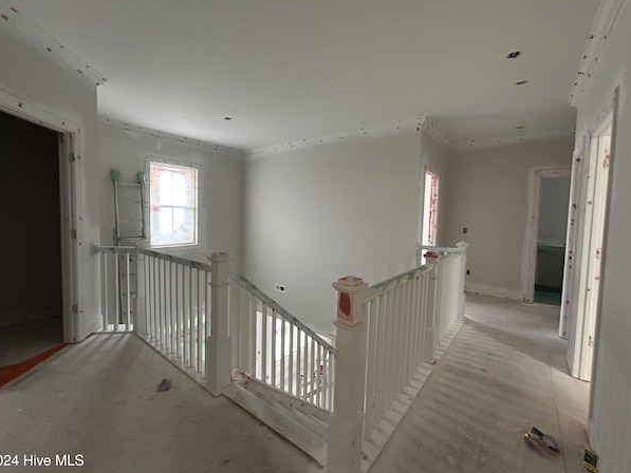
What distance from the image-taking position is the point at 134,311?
2.74m

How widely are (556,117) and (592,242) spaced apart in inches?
81.2

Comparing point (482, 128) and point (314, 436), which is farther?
point (482, 128)

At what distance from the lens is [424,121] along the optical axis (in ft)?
11.3

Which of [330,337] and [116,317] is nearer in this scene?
[116,317]

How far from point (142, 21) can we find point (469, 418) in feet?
11.2

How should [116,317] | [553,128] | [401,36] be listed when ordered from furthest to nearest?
[553,128], [116,317], [401,36]

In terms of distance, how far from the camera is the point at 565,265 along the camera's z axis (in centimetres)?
299

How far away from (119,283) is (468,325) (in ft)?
15.2

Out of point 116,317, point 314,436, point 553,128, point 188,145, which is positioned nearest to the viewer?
point 314,436

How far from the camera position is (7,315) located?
9.48ft

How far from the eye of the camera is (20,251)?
298 centimetres

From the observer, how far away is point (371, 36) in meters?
1.87

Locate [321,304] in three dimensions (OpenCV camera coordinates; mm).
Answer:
(104, 1145, 4579)

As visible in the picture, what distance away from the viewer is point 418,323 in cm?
216

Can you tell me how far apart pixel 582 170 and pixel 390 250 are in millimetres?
2119

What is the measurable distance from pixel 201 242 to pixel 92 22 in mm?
3589

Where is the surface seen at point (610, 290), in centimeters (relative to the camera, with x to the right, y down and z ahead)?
(153, 28, 141)

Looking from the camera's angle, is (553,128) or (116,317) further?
(553,128)

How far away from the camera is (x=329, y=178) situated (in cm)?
441

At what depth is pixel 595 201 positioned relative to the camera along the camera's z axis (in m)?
2.19

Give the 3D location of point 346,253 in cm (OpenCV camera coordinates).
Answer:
(49, 27, 432)

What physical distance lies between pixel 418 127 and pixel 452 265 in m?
1.85
